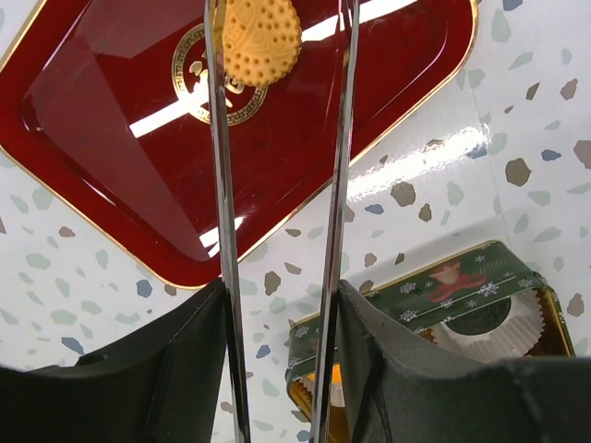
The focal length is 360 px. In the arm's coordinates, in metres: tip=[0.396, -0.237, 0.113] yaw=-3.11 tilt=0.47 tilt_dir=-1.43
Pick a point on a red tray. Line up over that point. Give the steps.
Red tray: pixel (102, 119)
Going straight down, the gripper lands at: (294, 217)
Gap right in the picture ≈ -0.116 m
Gap up in the picture ≈ 0.057 m
Picture right, in the arm's axes = (cos(yaw), sin(yaw)) = (cos(-3.11), sin(-3.11)) = (-1.000, -0.032)
Picture up, in the arm's axes = (-sin(yaw), cos(yaw)) = (0.032, -1.000)
Move = gap right · picture right + gap up · picture up = -0.116 · (-1.000, -0.032) + 0.057 · (0.032, -1.000) = (0.118, -0.053) m
Target = tip + move = (0.396, -0.237) + (0.118, -0.053) = (0.514, -0.290) m
Distance to move = √(0.118² + (-0.053)²) = 0.129 m
Lined up to begin with (within 0.02 m)? 0.129 ≥ 0.02, so no
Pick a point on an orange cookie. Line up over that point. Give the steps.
Orange cookie: pixel (261, 37)
Going straight down, the gripper lands at: (294, 217)
Gap right in the picture ≈ -0.016 m
Gap up in the picture ≈ 0.099 m
Picture right, in the arm's axes = (cos(yaw), sin(yaw)) = (cos(-3.11), sin(-3.11)) = (-1.000, -0.032)
Picture up, in the arm's axes = (-sin(yaw), cos(yaw)) = (0.032, -1.000)
Move = gap right · picture right + gap up · picture up = -0.016 · (-1.000, -0.032) + 0.099 · (0.032, -1.000) = (0.019, -0.098) m
Target = tip + move = (0.396, -0.237) + (0.019, -0.098) = (0.415, -0.335) m
Distance to move = √(0.019² + (-0.098)²) = 0.100 m
Lined up to begin with (within 0.02 m)? 0.100 ≥ 0.02, so no
